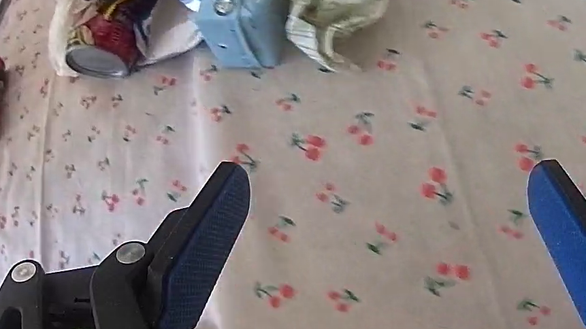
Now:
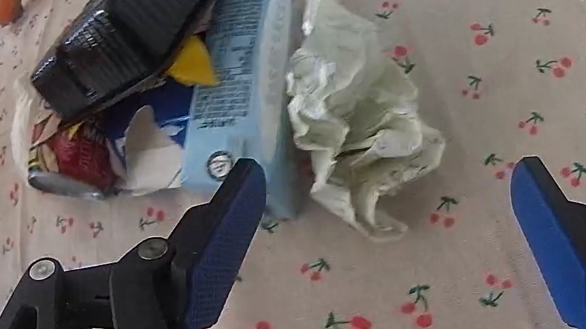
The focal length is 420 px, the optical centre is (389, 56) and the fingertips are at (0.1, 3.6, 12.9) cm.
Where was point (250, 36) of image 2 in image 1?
out of view
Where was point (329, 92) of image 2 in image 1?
out of view
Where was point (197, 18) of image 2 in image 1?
out of view
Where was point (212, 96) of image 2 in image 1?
out of view
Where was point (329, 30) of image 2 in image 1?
out of view
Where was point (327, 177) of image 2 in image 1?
[297, 14]
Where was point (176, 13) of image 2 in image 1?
out of view
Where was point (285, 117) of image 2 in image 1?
out of view
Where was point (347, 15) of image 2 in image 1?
out of view
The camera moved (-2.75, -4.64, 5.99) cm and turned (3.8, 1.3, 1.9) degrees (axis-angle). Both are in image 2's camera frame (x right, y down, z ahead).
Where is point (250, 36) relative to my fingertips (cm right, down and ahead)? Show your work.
Match in image 1: out of view, so can't triangulate
Depth ~ 16.4 cm
Right of the camera ~ -5.6 cm
Down from the camera ~ -0.8 cm
Offset = (right, down, depth) - fingertips = (-5.6, -0.8, 16.4) - (0.1, 3.6, 12.9) = (-5.7, -4.4, 3.5) cm
If I closed now, would that point be between the fingertips? no
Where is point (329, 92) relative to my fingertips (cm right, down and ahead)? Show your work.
Match in image 1: out of view, so can't triangulate
Depth ~ 13.9 cm
Right of the camera = (x - centre x) * depth / focal length = (329 - 389) * 13.9 / 420 = -2.0 cm
Down from the camera = (y - centre y) * depth / focal length = (92 - 56) * 13.9 / 420 = 1.2 cm
Offset = (right, down, depth) - fingertips = (-2.0, 1.2, 13.9) - (0.1, 3.6, 12.9) = (-2.1, -2.4, 1.0) cm
If I closed now, would that point be between the fingertips? no
